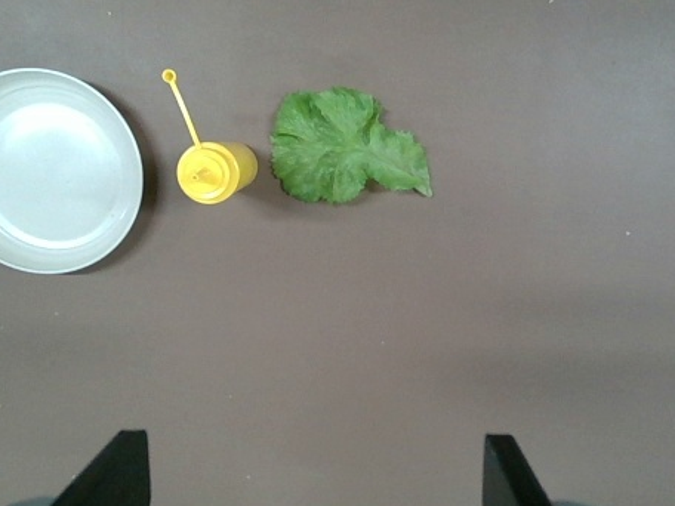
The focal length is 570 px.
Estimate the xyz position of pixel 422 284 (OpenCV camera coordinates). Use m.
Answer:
(0.090, 0.033, 0.601)

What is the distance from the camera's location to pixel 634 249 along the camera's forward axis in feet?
1.94

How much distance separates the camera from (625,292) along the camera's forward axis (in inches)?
23.59

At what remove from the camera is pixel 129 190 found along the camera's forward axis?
0.57 m

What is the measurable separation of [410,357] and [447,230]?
0.466ft

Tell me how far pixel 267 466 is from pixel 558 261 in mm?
387

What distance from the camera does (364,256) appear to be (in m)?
0.60

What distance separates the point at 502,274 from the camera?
1.961 feet

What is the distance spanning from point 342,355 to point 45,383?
1.051ft

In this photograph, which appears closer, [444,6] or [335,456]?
[444,6]

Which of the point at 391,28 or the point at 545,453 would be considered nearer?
the point at 391,28

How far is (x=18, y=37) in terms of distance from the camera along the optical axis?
22.10 inches

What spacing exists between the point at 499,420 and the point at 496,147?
0.30m

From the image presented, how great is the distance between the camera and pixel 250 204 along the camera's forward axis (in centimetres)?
58.9

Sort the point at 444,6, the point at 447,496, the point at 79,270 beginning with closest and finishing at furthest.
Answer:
1. the point at 444,6
2. the point at 79,270
3. the point at 447,496

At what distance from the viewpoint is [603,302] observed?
0.60 meters

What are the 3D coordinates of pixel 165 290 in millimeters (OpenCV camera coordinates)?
(-179, 39, 606)

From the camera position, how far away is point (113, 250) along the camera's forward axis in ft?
1.96

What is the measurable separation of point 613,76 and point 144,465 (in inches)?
22.63

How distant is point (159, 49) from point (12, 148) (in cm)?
17.6

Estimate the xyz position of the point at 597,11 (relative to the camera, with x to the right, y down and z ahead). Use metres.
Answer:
(0.258, -0.240, 0.550)

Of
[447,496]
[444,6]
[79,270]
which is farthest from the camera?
[447,496]

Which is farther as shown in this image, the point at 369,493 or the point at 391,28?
the point at 369,493
